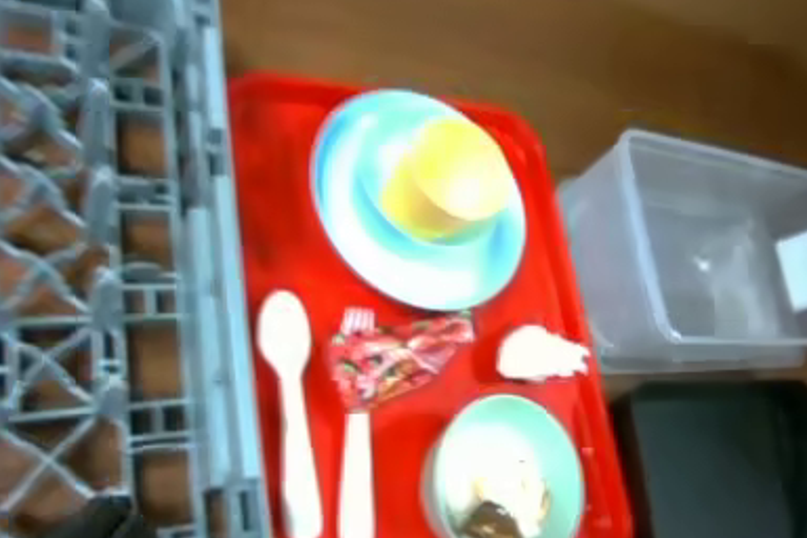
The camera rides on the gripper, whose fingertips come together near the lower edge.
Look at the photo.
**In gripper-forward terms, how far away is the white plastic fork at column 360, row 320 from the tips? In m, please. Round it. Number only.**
0.36

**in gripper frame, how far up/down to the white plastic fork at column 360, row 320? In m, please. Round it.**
down: 0.16

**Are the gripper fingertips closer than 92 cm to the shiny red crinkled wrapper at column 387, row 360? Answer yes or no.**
yes

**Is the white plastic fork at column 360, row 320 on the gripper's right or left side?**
left

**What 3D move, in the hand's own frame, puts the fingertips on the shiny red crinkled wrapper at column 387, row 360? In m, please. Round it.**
left: 0.07, down: 0.19, forward: 0.34

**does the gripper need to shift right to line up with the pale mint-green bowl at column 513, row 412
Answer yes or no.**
yes

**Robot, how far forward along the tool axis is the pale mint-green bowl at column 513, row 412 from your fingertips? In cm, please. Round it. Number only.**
35

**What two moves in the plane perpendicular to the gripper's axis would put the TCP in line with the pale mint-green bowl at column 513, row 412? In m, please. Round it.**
right: 0.02, down: 0.23

